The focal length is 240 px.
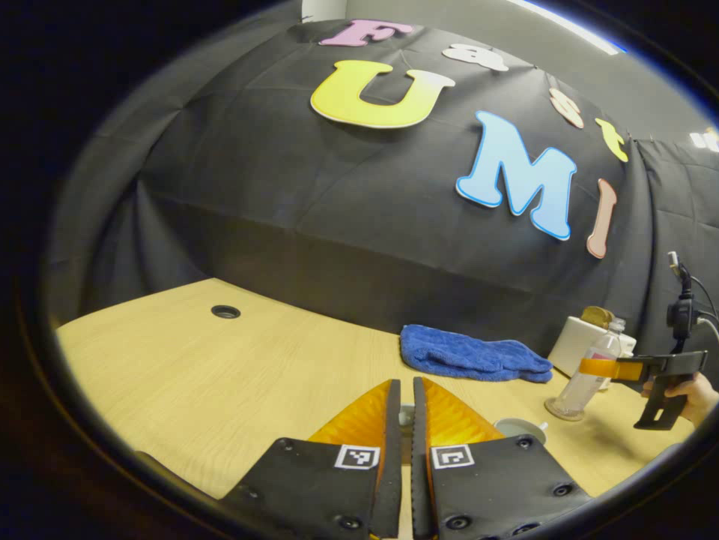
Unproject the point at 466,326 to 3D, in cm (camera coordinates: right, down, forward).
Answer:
(25.8, 15.8, 52.7)

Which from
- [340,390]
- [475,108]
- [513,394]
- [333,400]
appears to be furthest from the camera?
[475,108]

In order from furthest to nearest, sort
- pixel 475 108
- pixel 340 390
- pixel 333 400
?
pixel 475 108 → pixel 340 390 → pixel 333 400

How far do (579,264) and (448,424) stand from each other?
29.08 inches

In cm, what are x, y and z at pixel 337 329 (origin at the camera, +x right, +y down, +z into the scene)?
(-4.8, 13.7, 47.5)

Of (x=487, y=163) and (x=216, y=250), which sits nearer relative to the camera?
(x=487, y=163)

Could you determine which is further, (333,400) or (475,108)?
(475,108)

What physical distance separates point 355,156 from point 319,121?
0.148 m

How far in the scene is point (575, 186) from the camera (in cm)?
45.9

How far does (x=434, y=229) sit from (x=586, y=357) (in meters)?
0.422

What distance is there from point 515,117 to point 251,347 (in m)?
0.891

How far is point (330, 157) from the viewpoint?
0.486 m

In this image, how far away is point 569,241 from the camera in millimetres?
480

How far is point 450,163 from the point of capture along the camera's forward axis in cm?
48.1

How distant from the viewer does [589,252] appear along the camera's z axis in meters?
0.479

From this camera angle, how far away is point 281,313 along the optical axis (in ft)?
1.559

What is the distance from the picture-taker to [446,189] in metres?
0.488

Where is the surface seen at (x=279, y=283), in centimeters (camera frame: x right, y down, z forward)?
(-18.7, 3.3, 53.5)

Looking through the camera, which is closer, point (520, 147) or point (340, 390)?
point (340, 390)

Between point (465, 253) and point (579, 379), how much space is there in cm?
38.8

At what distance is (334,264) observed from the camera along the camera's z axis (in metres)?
0.519

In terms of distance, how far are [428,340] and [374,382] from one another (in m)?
0.198

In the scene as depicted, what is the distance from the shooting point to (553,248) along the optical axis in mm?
486
